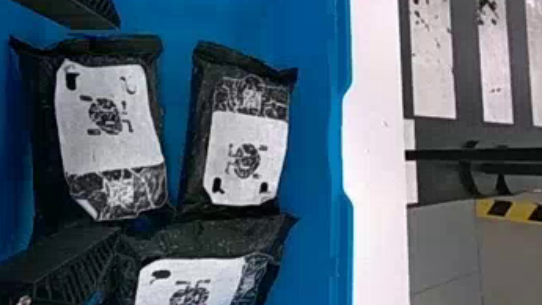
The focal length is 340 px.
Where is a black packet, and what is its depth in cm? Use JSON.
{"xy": [241, 90], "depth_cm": 23.3}
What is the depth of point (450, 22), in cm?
195.4
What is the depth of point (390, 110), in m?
0.403
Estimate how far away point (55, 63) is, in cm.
18.4
